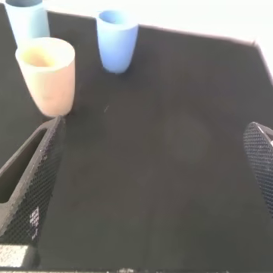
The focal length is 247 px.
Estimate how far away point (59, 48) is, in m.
0.369
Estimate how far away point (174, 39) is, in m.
0.624
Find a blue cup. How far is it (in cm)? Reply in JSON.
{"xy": [117, 39], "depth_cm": 43.1}
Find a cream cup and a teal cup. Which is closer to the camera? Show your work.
Cream cup: pixel (48, 74), depth ≈ 33.0 cm
Teal cup: pixel (27, 17), depth ≈ 43.3 cm
Compare the depths: 33.0 < 43.3
Closer: cream cup
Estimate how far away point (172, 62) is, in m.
0.553
